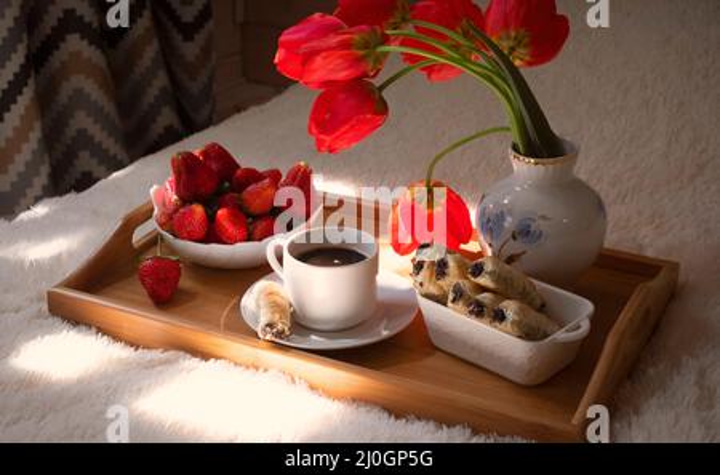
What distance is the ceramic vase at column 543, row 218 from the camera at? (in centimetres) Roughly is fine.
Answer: 124 cm.
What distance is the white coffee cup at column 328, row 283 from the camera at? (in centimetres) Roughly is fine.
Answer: 119 cm.
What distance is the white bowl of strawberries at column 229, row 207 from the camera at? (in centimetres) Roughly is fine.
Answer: 134 cm.
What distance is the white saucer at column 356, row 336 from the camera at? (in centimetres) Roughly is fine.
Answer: 121 cm.
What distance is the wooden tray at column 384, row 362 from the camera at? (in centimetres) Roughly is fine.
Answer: 119 cm.
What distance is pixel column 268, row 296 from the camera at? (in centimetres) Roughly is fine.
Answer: 122 cm.
